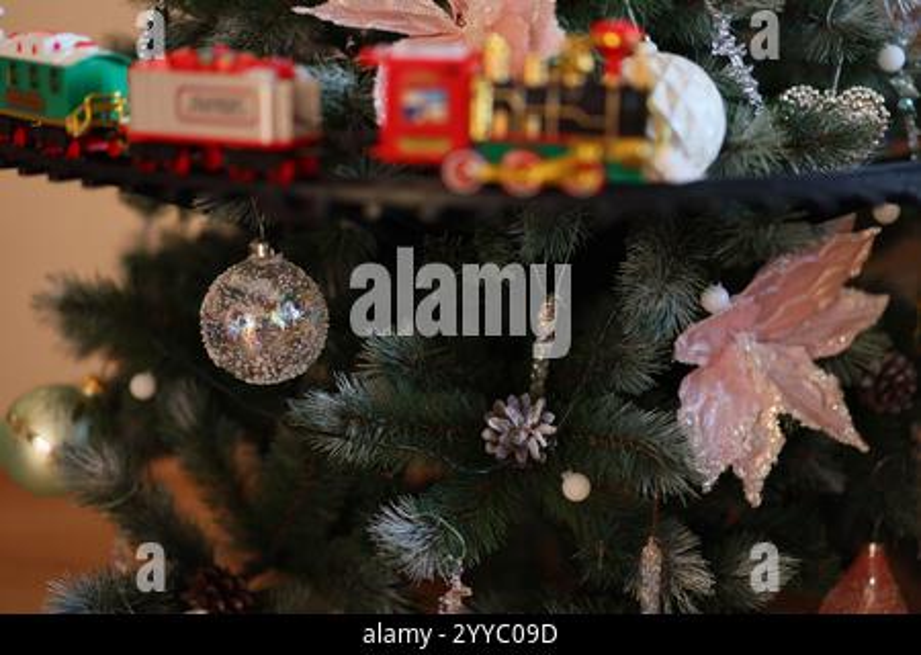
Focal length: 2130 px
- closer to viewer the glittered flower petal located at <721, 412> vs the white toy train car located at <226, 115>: The white toy train car
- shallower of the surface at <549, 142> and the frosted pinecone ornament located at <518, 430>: The surface at <549, 142>
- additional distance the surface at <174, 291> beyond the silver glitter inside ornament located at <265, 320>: 0.27 meters
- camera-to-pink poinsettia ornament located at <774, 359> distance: 1.41 meters
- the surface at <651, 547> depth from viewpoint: 1.37 meters
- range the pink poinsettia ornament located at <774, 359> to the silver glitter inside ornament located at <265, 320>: 0.34 meters
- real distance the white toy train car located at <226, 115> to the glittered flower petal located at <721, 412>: 0.42 meters
